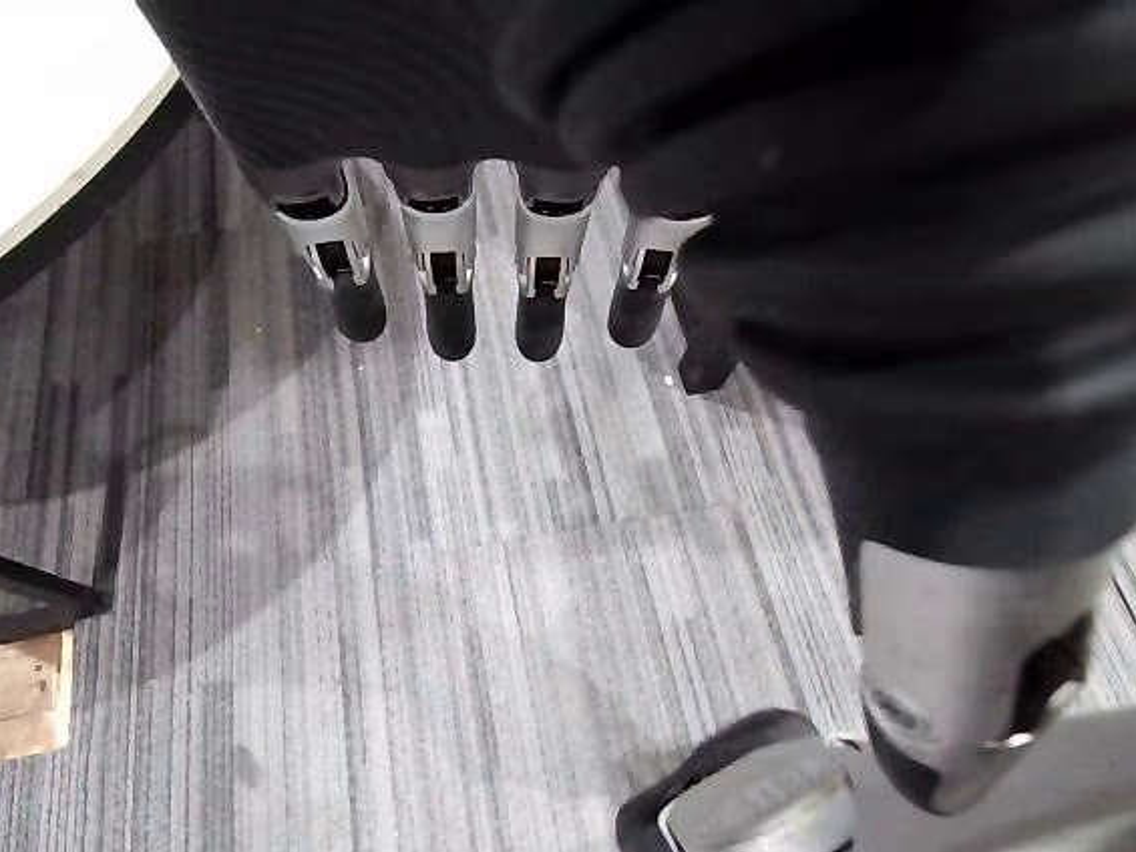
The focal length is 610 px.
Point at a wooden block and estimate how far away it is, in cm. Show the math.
Location: (9, 700)
Edges: (11, 644), (11, 758)
Span in the image = 758 - 644 = 114 px
Physical span ≈ 10.1 cm
Depth = focal length * physical span / span in the image = 610 * 10.1 / 114 = 54.0 cm
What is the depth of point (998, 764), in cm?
9.3
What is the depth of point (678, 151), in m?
0.06
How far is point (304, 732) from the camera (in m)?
0.53
